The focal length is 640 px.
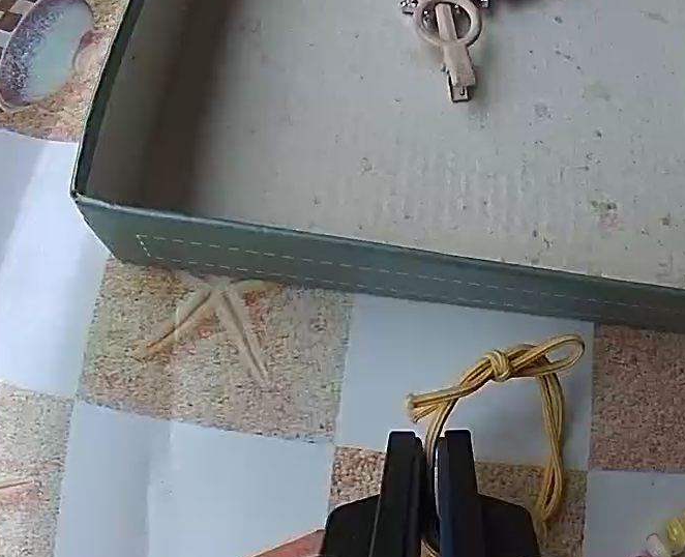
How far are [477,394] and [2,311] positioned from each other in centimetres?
11.9

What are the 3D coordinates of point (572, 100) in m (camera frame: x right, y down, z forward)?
(0.066, -0.053, 0.174)

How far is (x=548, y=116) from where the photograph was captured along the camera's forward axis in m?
0.171

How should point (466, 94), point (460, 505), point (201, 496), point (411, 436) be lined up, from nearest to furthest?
point (460, 505)
point (411, 436)
point (201, 496)
point (466, 94)

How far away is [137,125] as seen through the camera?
0.471 ft

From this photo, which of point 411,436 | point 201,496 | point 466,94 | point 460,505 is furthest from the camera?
point 466,94

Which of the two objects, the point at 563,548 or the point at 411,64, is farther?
the point at 411,64

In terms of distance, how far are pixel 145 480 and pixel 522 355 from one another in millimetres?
93

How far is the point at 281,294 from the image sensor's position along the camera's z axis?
15.2 cm

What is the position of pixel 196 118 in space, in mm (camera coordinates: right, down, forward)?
(-39, -42, 162)

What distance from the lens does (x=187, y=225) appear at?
0.119 meters

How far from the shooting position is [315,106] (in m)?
0.165

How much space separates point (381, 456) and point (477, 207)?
0.220ft

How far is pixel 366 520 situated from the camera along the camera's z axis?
94mm

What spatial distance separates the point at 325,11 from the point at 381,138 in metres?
0.045

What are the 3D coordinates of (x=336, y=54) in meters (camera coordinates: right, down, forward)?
(-0.003, -0.062, 0.171)

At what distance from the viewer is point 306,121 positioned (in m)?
0.164

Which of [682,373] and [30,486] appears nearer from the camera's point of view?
[30,486]

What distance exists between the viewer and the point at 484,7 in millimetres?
178

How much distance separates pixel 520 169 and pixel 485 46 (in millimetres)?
41

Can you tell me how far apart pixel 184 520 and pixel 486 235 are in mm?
101

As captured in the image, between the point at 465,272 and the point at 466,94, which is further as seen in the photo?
the point at 466,94

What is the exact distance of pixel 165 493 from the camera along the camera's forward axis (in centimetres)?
13.5
